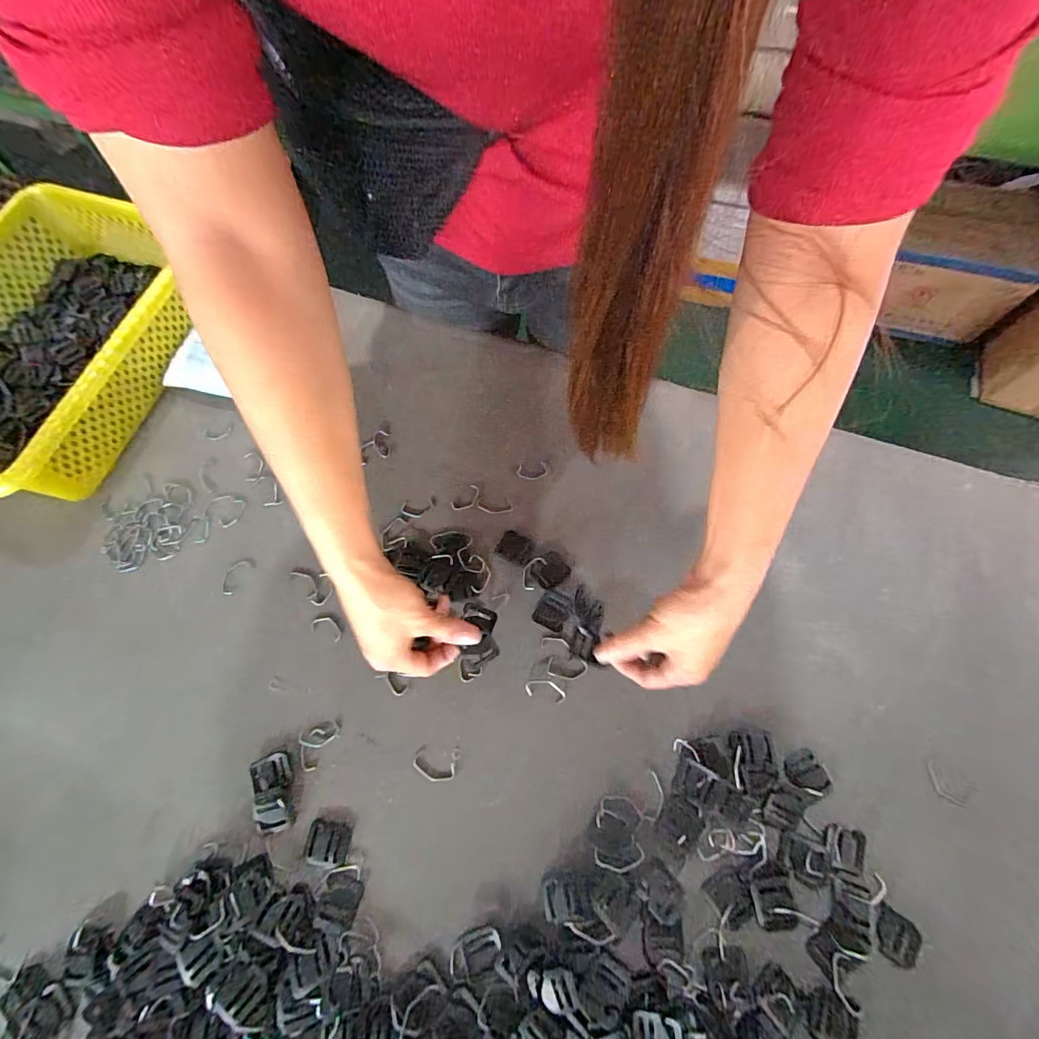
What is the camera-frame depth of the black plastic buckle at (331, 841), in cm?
37.0
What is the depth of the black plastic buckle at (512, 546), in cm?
44.9
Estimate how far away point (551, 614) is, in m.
0.423
